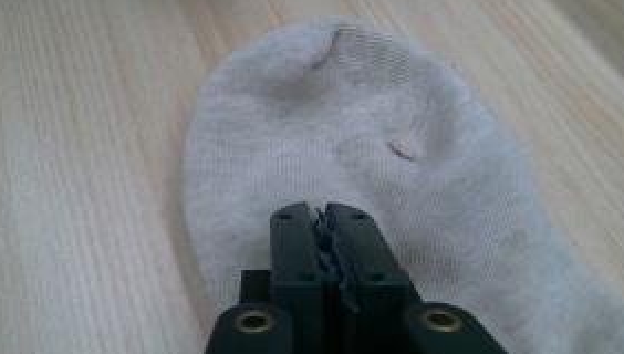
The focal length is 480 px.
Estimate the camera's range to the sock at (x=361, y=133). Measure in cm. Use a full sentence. The estimated depth of the sock at (x=361, y=133) from the camera is 11.5 centimeters.
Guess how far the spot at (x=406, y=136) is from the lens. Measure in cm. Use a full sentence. In this image, the depth of the spot at (x=406, y=136) is roughly 11.6 centimeters.
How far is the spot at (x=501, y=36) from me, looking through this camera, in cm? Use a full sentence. Relative to the camera, the spot at (x=501, y=36) sits at a depth of 16.2 centimeters.
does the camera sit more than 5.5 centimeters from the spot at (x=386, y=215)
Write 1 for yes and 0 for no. 1
